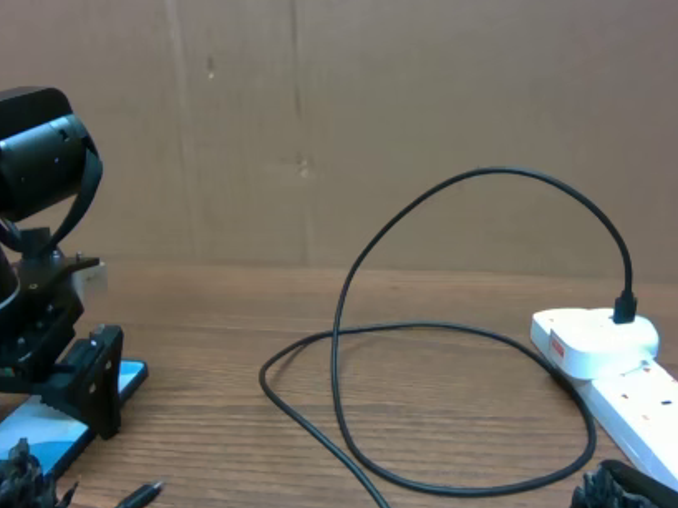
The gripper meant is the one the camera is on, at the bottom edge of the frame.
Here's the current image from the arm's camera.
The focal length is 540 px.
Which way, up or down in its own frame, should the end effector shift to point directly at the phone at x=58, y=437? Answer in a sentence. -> Shift down.
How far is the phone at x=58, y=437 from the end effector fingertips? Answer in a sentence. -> It's 346 mm.
